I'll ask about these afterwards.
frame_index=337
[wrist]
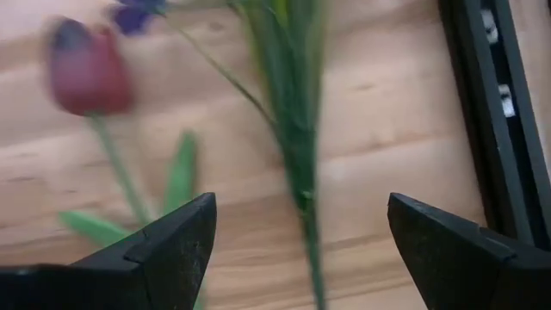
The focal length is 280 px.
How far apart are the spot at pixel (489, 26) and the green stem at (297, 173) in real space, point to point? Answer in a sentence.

The actual distance between the spot at pixel (489, 26) and the green stem at (297, 173) is close to 4.6in.

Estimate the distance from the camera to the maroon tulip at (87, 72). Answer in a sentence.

The range from the camera to the maroon tulip at (87, 72) is 5.3in.

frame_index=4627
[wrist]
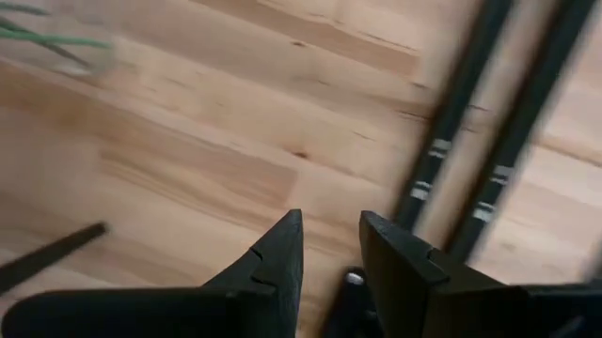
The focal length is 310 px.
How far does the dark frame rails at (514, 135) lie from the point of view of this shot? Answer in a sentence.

Seen from the camera, the dark frame rails at (514, 135) lie at a depth of 9.4in.

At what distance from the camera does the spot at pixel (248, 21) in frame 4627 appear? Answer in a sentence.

The camera sees the spot at pixel (248, 21) in frame 4627 at a depth of 9.3in.

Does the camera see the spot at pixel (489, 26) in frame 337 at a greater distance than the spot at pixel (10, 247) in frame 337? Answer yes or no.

no

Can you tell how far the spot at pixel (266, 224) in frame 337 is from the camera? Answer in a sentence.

The spot at pixel (266, 224) in frame 337 lies at roughly 6.2in from the camera.

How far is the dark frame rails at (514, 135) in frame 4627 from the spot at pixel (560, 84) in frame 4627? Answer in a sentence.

The direct distance between the dark frame rails at (514, 135) in frame 4627 and the spot at pixel (560, 84) in frame 4627 works out to 2.0in.

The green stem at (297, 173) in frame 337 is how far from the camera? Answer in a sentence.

The camera sees the green stem at (297, 173) in frame 337 at a depth of 5.6in.

